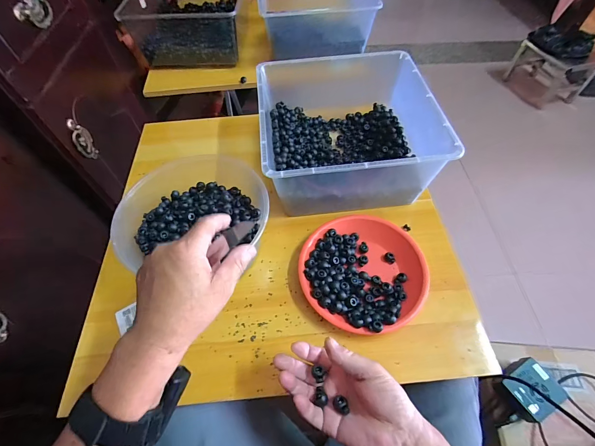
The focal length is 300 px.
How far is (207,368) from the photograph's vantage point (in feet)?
1.404

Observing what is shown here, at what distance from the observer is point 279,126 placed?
61.0cm

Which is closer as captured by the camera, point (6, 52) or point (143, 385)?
point (143, 385)

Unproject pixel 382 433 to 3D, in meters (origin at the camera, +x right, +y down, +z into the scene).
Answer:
(0.083, 0.207, 0.295)

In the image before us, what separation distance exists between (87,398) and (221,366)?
200 millimetres

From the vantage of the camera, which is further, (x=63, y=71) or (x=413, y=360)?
(x=63, y=71)

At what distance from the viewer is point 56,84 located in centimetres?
53.2

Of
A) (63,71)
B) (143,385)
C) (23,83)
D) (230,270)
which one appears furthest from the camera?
(63,71)

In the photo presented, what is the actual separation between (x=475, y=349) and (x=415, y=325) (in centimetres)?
8.3

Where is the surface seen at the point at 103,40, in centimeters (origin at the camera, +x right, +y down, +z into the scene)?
(-42.6, -40.0, 66.0)

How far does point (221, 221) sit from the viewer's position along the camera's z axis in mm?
332

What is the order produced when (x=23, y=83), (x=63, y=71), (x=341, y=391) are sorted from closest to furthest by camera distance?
(x=341, y=391), (x=23, y=83), (x=63, y=71)

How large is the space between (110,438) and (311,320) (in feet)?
0.908

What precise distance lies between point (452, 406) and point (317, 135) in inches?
20.78

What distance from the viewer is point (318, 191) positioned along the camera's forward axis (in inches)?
19.84

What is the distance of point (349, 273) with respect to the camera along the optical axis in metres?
0.474

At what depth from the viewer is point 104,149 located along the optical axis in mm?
667

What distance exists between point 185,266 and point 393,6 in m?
2.622

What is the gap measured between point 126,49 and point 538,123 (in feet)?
5.121

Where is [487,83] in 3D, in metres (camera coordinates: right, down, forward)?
(0.800, -0.586, 1.265)

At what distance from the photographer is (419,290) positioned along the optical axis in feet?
1.477

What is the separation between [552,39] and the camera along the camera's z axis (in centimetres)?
117.3

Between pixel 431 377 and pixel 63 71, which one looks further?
pixel 63 71
